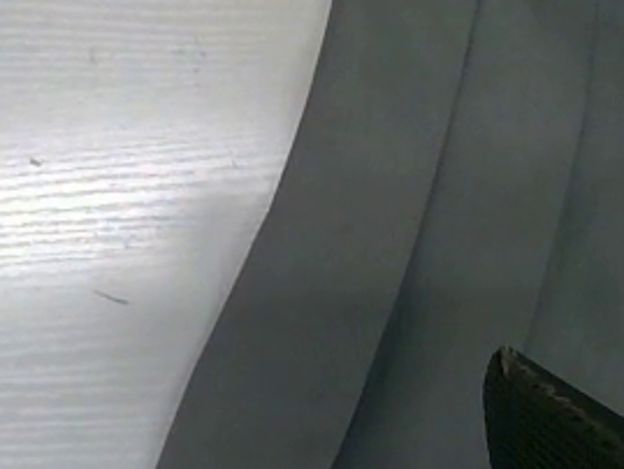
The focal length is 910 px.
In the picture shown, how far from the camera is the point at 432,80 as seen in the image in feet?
1.132

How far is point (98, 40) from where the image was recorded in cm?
33.4

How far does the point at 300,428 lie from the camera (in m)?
0.323

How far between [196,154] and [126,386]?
90 mm

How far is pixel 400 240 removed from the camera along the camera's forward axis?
0.337 meters

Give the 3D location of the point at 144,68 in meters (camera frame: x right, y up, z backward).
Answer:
(-0.062, 0.061, -0.336)

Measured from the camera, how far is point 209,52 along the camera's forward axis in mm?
339

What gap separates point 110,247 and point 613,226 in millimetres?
188

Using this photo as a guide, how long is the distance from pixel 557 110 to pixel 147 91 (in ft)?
0.503

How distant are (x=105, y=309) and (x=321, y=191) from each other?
9.1cm

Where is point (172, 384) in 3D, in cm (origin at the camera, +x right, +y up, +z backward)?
(-5.2, -5.6, -33.8)

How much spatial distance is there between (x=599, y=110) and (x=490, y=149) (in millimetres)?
44

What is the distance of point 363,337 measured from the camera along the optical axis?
0.330m

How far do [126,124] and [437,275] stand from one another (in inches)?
5.01

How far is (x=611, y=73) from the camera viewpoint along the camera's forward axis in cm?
35.1

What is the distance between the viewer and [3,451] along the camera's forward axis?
1.085 feet

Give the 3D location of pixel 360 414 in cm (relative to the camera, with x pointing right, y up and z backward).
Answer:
(1.7, -6.5, -33.1)

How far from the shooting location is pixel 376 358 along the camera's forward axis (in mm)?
333
